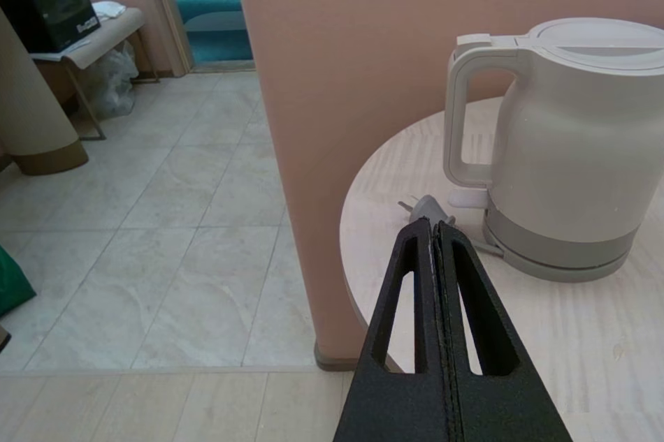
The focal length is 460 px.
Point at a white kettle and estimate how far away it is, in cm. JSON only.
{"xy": [588, 123], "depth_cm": 32.3}
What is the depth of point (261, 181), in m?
1.85
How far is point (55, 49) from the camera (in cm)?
184.4
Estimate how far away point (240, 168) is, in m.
1.93
